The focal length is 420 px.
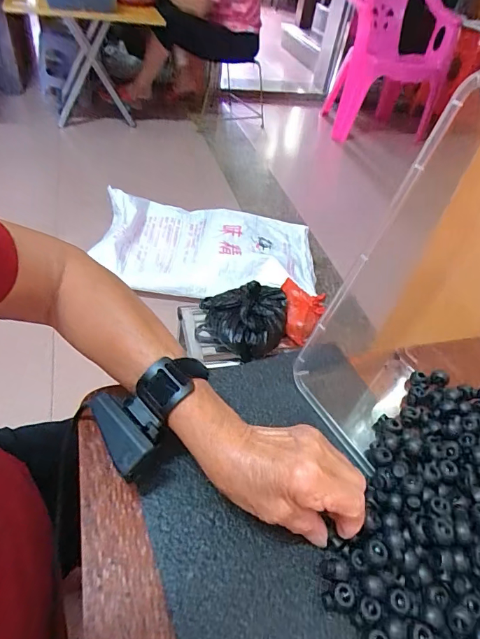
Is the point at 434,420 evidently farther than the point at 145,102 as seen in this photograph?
No

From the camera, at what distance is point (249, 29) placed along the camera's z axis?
1821mm

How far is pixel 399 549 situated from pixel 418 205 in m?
0.774

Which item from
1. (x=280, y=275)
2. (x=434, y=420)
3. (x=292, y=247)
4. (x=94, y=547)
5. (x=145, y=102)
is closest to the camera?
(x=94, y=547)

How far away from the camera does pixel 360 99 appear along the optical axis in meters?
2.365

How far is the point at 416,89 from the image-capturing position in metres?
2.427

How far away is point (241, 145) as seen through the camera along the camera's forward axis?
2060 mm

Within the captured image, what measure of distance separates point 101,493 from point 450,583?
26.5 cm

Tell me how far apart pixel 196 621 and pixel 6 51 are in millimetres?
2327

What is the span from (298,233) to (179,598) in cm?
130.5

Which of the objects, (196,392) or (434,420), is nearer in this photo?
(196,392)

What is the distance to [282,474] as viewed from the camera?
27.0 centimetres

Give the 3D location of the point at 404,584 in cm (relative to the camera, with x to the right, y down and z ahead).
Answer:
(11.7, 18.9, 29.7)

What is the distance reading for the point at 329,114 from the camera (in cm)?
252.5

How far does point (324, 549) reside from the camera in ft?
1.024

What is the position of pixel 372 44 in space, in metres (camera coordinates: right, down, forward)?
(0.741, -1.538, 2.323)

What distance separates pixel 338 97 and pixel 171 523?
2.687 metres

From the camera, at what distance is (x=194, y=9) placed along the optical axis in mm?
1826

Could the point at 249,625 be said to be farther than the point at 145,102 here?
No

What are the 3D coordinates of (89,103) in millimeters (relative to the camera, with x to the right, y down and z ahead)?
(-715, -1026, 1970)

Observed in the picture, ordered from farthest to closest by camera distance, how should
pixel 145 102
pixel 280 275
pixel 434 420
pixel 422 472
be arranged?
pixel 145 102 > pixel 280 275 > pixel 434 420 > pixel 422 472

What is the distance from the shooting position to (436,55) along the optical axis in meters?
2.349

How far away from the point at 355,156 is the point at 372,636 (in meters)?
2.595
